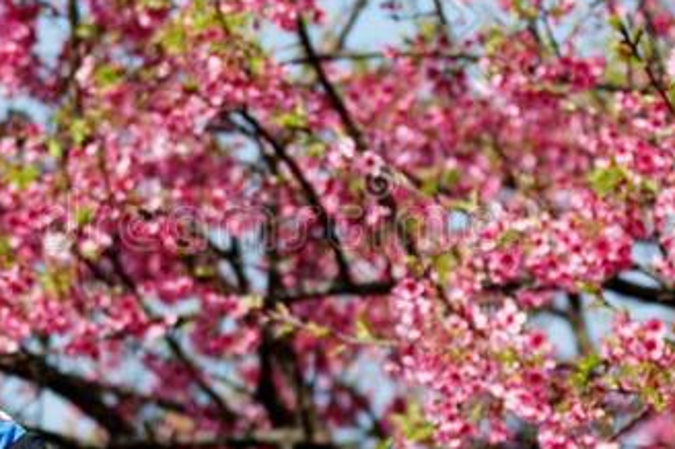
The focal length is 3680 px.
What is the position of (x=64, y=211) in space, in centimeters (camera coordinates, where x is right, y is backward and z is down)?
(-131, -1768, -6)

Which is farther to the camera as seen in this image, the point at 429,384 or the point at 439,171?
the point at 439,171

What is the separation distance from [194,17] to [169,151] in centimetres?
139

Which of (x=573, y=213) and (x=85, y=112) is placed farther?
(x=85, y=112)

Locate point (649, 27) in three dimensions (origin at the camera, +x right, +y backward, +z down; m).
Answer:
(1.47, -17.34, -0.93)

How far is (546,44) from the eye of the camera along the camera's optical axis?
17.2 m

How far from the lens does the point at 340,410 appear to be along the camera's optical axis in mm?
23664

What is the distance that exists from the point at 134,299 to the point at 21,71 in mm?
1772

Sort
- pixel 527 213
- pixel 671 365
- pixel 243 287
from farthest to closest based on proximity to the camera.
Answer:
1. pixel 243 287
2. pixel 527 213
3. pixel 671 365

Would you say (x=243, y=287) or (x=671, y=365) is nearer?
(x=671, y=365)

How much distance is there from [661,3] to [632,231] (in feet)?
14.5

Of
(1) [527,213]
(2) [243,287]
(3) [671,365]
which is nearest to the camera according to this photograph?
(3) [671,365]

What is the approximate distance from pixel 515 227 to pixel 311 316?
632 cm

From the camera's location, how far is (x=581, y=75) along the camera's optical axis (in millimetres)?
16862

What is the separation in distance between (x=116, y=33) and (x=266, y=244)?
137cm

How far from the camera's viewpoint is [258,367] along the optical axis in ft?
71.1

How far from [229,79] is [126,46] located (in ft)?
7.71

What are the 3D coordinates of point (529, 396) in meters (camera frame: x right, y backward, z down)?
(0.73, -13.87, 0.65)

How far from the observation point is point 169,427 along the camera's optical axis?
21585 millimetres

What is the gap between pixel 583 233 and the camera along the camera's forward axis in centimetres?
1483

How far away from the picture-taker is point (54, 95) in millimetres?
19538

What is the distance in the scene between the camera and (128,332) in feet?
61.3

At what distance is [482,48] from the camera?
17823 mm
